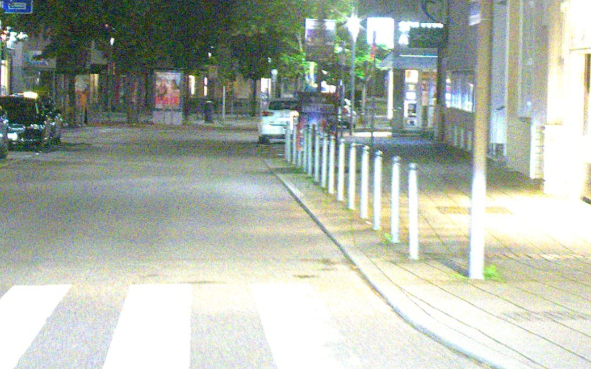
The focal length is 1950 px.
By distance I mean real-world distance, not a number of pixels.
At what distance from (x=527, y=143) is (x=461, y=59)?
1019 inches

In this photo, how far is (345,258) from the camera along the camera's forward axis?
19248 millimetres

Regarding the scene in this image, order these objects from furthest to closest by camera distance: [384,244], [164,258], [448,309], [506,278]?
[384,244] → [164,258] → [506,278] → [448,309]

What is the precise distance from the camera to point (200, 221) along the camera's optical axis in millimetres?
24383

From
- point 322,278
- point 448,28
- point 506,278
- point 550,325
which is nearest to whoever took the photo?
point 550,325

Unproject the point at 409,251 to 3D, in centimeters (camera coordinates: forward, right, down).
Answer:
(1954, 114, 66)

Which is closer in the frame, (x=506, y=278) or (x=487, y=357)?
(x=487, y=357)

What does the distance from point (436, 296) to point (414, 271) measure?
2047mm

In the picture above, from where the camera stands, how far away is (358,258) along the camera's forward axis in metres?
19.2

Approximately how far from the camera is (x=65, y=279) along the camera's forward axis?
17.2m

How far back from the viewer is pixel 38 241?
69.6ft

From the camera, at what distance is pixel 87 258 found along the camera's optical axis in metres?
19.1

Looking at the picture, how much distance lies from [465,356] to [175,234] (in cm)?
1087

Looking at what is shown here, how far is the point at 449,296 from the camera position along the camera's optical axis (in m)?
15.4

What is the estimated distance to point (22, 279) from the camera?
1714cm

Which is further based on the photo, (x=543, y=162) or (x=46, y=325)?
(x=543, y=162)

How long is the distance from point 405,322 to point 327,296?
1.73 metres

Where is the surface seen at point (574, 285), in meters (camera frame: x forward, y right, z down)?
(16.28, 2.32, 0.84)

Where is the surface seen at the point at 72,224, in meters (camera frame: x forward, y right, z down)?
(24.06, -2.76, 0.49)

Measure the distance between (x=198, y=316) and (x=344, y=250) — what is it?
6199 millimetres

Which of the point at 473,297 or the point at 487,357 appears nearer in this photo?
the point at 487,357

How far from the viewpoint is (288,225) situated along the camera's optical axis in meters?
24.1

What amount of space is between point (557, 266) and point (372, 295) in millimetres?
2953
